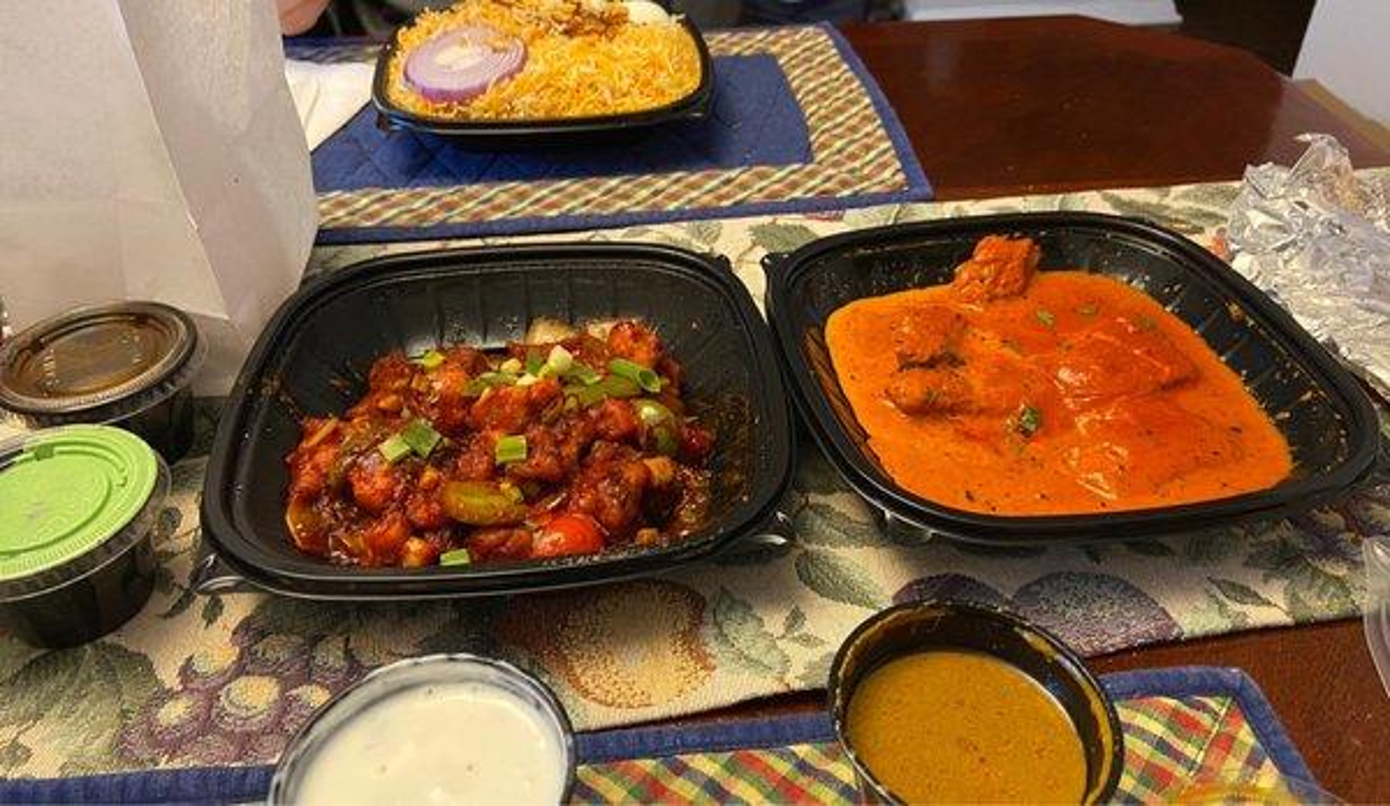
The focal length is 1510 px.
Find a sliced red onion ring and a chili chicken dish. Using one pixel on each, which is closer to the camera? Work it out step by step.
Sliced red onion ring: at (464, 63), depth ≈ 84.2 cm
Chili chicken dish: at (503, 455), depth ≈ 55.2 cm
Comparison: 55.2 < 84.2
Answer: chili chicken dish
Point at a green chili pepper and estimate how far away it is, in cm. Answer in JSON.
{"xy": [480, 503], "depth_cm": 53.8}
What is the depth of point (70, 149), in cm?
56.8
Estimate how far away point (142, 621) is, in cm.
53.4
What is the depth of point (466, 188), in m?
0.792
